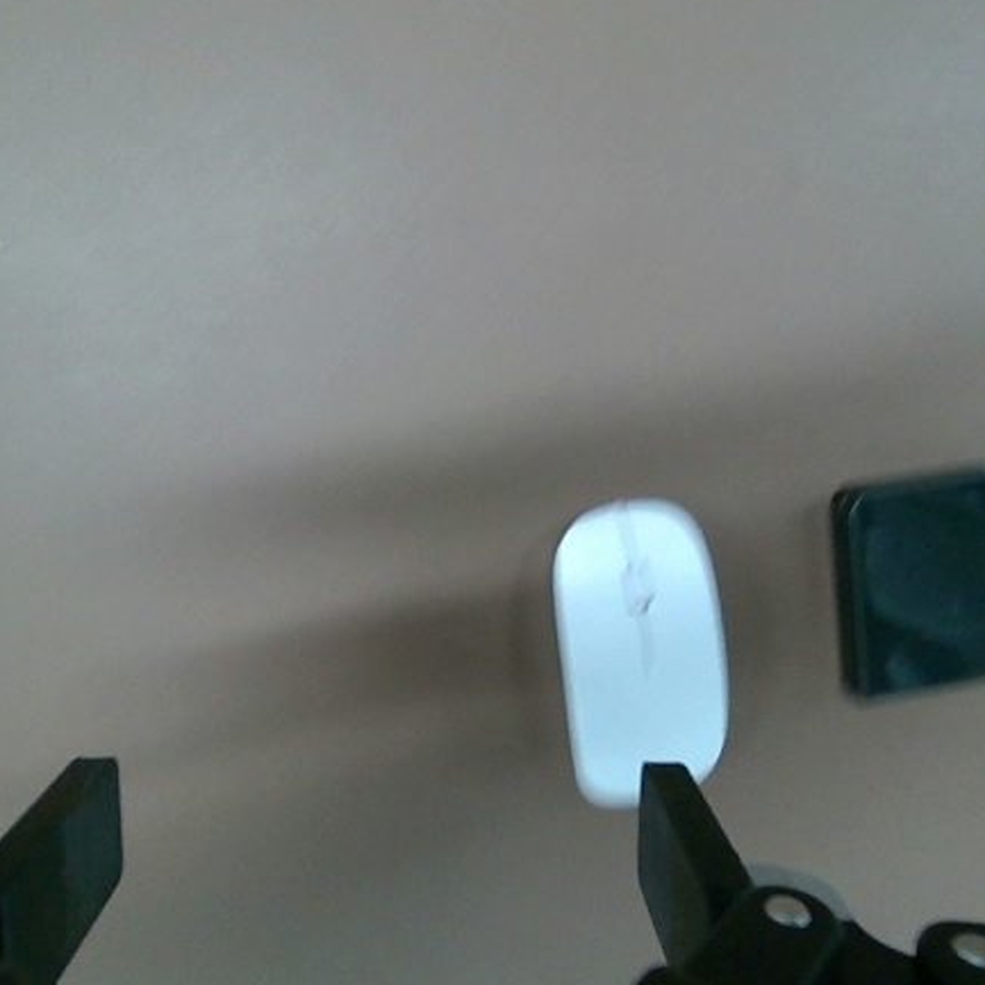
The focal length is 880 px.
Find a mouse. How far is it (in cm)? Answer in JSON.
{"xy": [635, 588], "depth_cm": 31.1}
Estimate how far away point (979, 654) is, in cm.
34.3
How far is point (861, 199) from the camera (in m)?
0.329
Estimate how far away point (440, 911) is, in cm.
33.8
